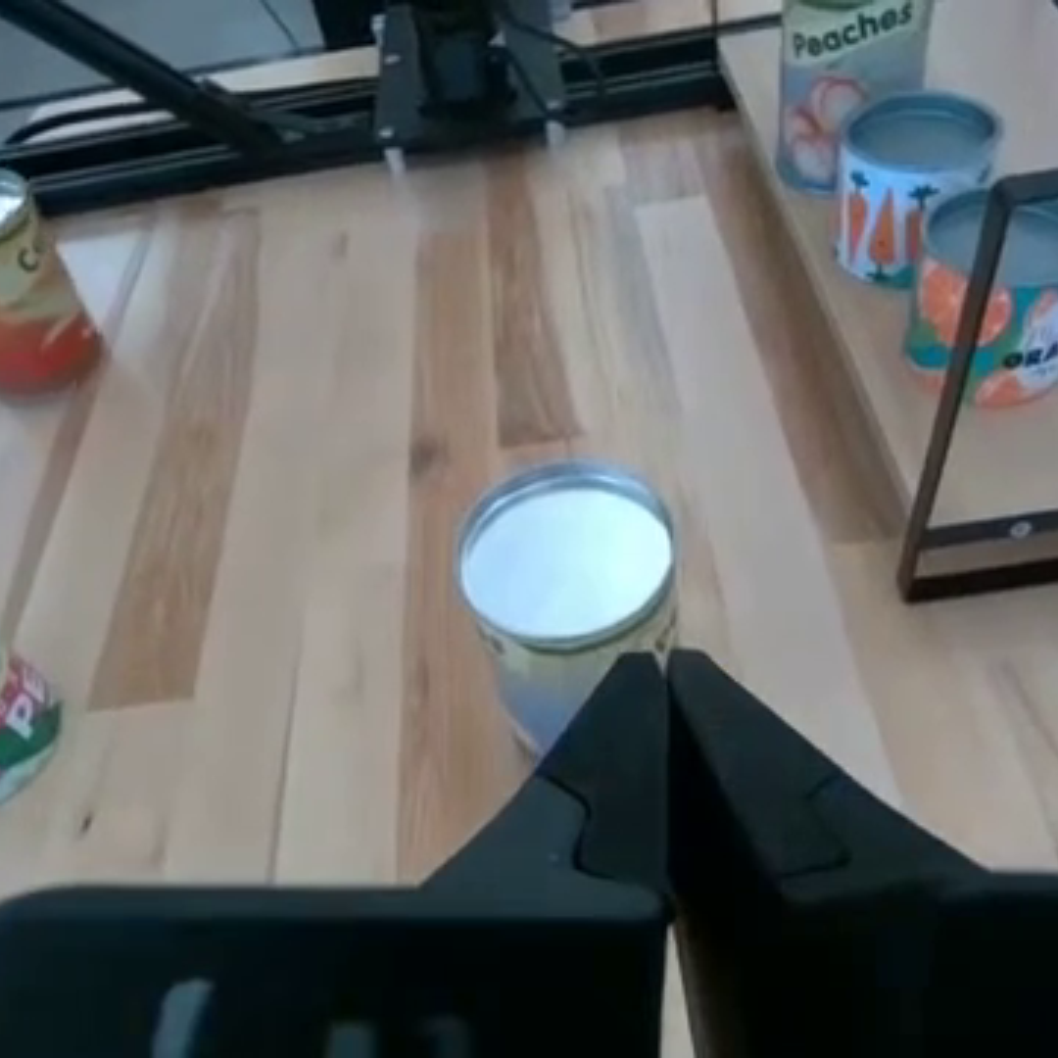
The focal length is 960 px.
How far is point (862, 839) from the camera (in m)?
0.064
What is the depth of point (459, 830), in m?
0.338
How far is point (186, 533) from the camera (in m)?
0.447
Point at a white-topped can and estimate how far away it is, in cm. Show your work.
Location: (568, 568)
Opposite edges: (481, 633), (676, 557)
Size in the image = √((676 - 481)² + (633 - 557)²) = 209 px
Real size ≈ 6.2 cm
Distance from the camera = focal length · real size / size in the image = 960 · 6.2 / 209 = 28.5 cm
